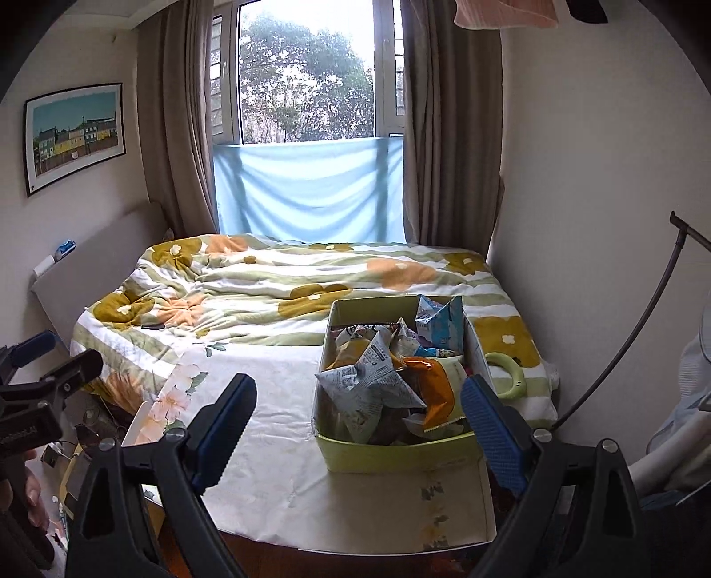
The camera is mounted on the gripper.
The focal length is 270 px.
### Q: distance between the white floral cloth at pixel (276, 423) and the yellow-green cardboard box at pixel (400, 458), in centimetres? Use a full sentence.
The distance from the white floral cloth at pixel (276, 423) to the yellow-green cardboard box at pixel (400, 458) is 23.4 cm.

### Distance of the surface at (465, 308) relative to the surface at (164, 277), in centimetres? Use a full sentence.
The distance from the surface at (164, 277) to the surface at (465, 308) is 138.7 cm.

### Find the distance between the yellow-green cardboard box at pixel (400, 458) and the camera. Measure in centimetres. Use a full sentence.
The yellow-green cardboard box at pixel (400, 458) has a depth from the camera of 32.0 cm.

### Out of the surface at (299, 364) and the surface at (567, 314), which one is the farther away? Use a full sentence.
Of the surface at (299, 364) and the surface at (567, 314), the camera is farther from the surface at (567, 314).

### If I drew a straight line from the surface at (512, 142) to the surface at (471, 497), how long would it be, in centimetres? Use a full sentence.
The distance of the surface at (512, 142) from the surface at (471, 497) is about 152.3 cm.

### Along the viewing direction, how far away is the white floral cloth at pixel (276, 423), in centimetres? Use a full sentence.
Looking through the camera, the white floral cloth at pixel (276, 423) is about 43.8 cm away.

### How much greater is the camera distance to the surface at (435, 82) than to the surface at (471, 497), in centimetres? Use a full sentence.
Along the optical axis, the surface at (435, 82) is offset behind the surface at (471, 497) by 71.8 cm.

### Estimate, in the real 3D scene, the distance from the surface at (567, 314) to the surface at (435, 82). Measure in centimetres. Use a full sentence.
The direct distance between the surface at (567, 314) and the surface at (435, 82) works out to 125.8 cm.

